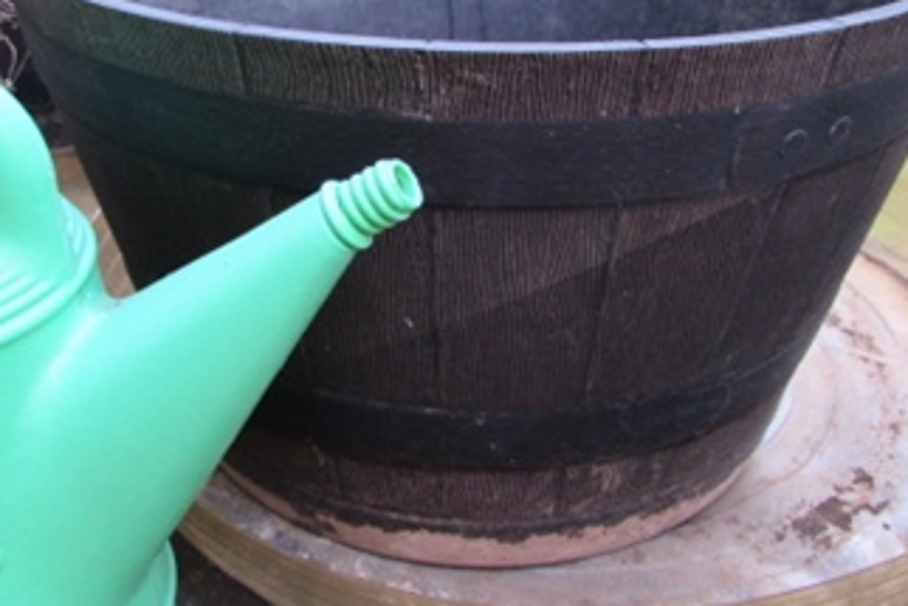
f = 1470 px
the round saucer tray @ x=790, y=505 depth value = 78.5 centimeters
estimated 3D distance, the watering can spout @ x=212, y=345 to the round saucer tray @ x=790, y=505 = 36.4 centimeters
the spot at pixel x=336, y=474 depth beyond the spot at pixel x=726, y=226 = 10.1 centimeters
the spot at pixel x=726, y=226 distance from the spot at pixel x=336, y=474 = 23.5 centimeters
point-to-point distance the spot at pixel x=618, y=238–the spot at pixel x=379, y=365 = 12.7 centimeters
